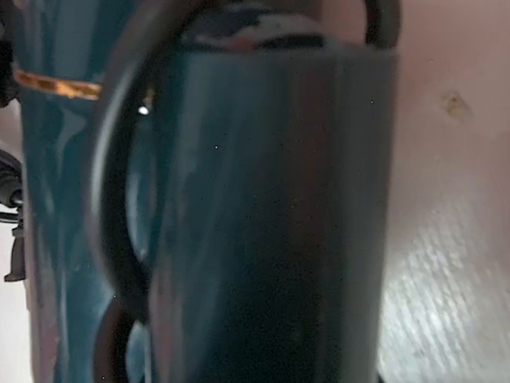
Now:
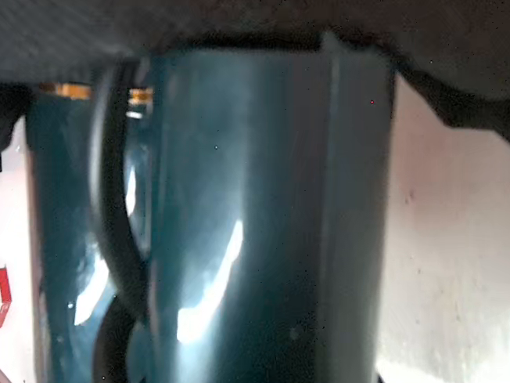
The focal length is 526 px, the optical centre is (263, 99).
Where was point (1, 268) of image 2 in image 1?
out of view
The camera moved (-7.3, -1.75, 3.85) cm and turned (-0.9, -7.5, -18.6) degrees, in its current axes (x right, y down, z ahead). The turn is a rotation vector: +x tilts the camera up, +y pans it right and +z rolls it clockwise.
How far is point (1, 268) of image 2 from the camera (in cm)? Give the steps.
Same point in image 1: out of view, so can't triangulate
Depth ~ 61.7 cm
